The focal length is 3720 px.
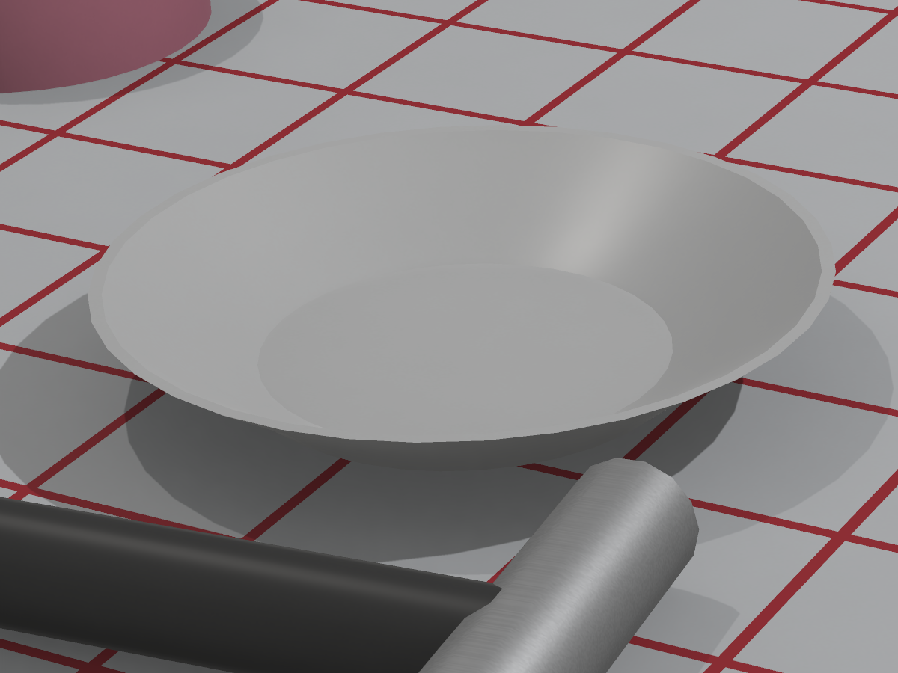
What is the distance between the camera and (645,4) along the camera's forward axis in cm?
100.9

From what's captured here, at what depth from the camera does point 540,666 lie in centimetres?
65.6

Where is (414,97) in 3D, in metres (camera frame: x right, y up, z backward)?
(-0.009, 0.062, -0.956)

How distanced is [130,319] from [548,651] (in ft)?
0.57

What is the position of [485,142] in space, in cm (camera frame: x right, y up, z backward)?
(0.9, 4.6, -87.1)

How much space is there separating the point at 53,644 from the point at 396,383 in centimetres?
11.7

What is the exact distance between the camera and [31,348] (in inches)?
32.80

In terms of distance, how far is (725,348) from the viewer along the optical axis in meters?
0.79

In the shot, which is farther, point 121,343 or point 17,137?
point 17,137

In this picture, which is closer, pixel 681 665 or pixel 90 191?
pixel 681 665

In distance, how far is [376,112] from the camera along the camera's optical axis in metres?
0.95

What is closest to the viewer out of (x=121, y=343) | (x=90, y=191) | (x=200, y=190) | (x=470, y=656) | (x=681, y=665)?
(x=470, y=656)

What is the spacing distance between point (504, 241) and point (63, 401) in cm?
11.4

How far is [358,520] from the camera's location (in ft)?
2.47

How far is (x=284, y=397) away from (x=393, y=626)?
0.13 m

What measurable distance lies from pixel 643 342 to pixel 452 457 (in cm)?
7.2

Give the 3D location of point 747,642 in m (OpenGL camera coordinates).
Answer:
(0.056, -0.058, -0.703)

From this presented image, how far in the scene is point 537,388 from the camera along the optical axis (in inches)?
31.27

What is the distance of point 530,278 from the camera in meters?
0.84

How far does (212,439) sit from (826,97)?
22.8cm

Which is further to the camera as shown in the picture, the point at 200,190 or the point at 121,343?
the point at 200,190

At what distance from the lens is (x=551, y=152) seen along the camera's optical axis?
2.846 ft

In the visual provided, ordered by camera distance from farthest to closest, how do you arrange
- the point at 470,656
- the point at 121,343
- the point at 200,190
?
the point at 200,190 > the point at 121,343 > the point at 470,656
